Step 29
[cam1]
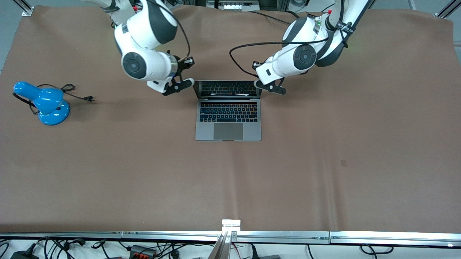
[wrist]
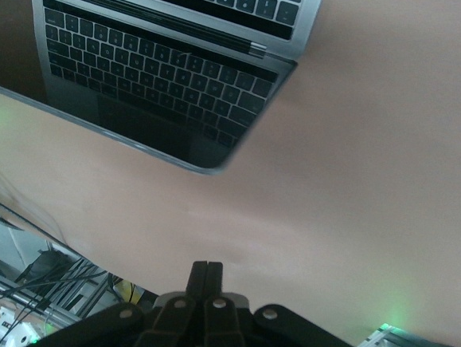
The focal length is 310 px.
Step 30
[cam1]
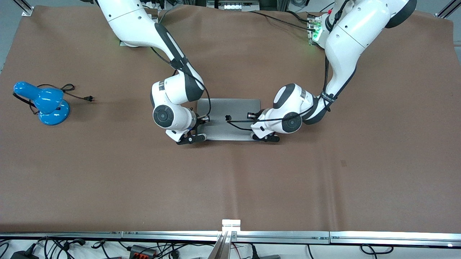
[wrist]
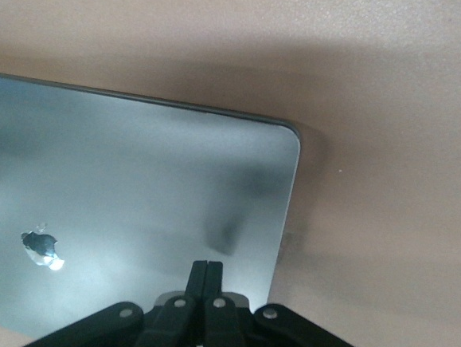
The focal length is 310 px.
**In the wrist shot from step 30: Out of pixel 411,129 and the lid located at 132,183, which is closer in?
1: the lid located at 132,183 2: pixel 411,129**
2

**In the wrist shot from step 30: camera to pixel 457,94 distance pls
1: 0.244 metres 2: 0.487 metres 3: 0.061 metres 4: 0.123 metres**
4

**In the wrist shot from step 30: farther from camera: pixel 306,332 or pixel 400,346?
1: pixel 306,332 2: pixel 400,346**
2

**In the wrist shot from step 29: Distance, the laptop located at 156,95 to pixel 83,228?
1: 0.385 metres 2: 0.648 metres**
1

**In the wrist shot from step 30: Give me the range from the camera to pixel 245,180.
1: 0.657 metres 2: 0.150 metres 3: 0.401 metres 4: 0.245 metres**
2

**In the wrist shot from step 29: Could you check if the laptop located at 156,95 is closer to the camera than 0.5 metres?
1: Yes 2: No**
1

